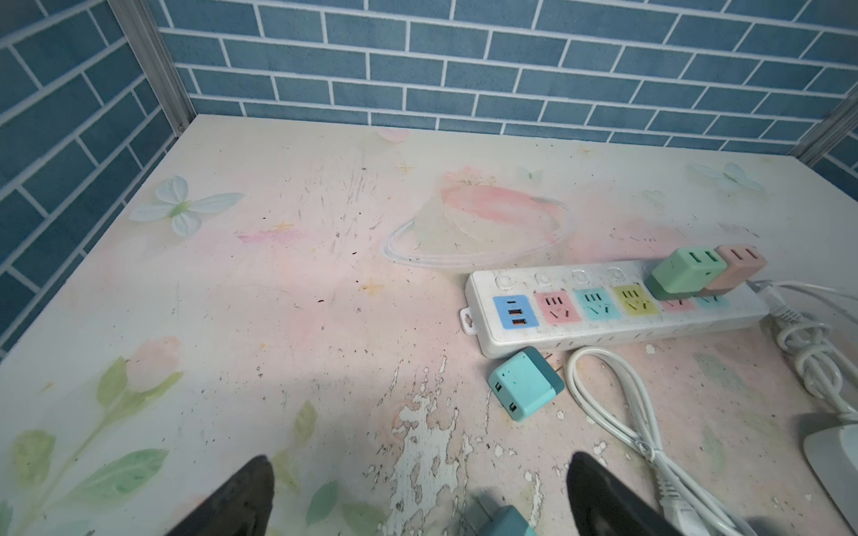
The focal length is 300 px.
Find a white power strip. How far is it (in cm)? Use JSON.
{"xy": [549, 307], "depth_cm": 27.9}
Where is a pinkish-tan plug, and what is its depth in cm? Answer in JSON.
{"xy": [743, 259], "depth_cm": 27.5}
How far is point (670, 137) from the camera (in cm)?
59.5
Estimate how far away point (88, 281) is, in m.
0.29
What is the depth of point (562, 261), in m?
0.36
